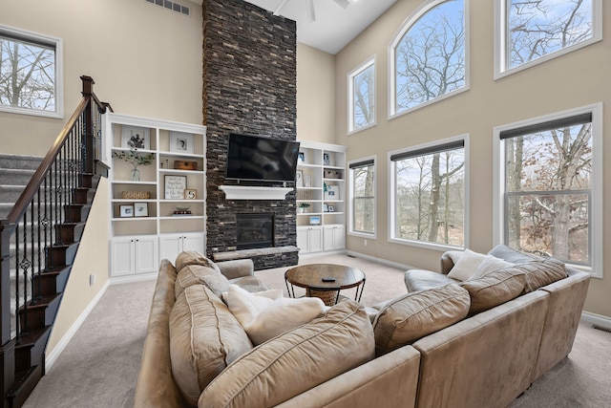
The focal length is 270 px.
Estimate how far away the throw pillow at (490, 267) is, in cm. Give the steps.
Endpoints: (468, 279), (512, 263)
True span ~ 41.4 cm
Span in pixels = sqrt((512 - 468)**2 + (279 - 263)**2) = 47 px
Distance from the camera = focal length * true span / span in pixels = 270 * 41.4 / 47 = 237.8 cm
